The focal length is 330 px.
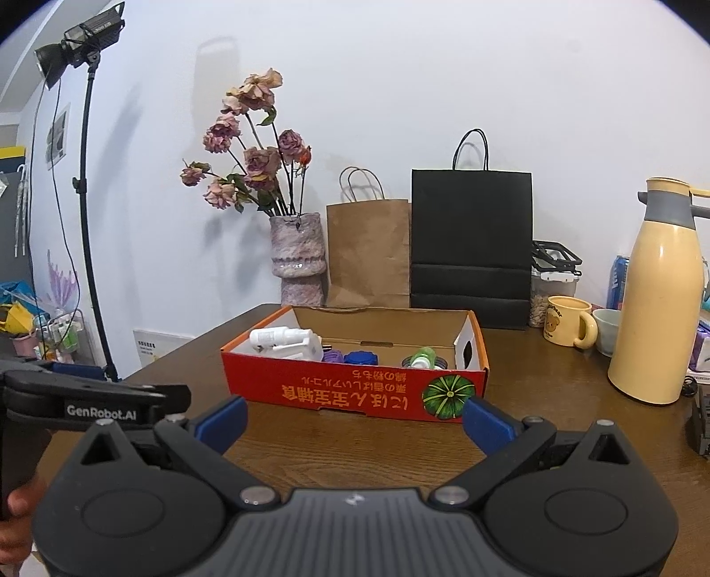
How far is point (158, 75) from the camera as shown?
818mm

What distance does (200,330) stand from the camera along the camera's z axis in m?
1.089

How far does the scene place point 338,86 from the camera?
2.282ft

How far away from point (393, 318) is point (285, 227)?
1.131 ft

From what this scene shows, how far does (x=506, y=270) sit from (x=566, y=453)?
612 mm

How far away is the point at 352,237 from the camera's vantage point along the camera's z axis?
764 mm

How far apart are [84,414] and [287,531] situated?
0.394ft

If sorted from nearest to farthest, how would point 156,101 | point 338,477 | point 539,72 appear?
1. point 338,477
2. point 539,72
3. point 156,101

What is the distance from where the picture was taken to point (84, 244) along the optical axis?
0.696 metres

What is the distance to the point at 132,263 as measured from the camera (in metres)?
1.120

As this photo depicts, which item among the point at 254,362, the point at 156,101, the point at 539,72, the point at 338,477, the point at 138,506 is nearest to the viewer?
the point at 138,506

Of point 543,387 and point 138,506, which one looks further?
point 543,387

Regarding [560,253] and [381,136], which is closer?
[560,253]

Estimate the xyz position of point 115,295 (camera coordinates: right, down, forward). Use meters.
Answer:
(-1.111, -0.117, 1.219)

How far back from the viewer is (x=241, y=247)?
931 mm

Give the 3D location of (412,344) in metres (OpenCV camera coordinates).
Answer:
(0.098, 0.042, 0.580)

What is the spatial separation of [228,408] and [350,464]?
0.226m

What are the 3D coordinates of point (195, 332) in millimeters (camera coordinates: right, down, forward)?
(-587, 42, 1100)

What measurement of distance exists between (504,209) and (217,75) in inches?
37.46

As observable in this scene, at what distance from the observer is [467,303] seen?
664 mm

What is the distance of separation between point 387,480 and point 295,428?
13.1 cm

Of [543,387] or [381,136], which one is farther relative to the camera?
[381,136]

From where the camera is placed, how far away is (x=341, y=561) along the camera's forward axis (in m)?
0.040
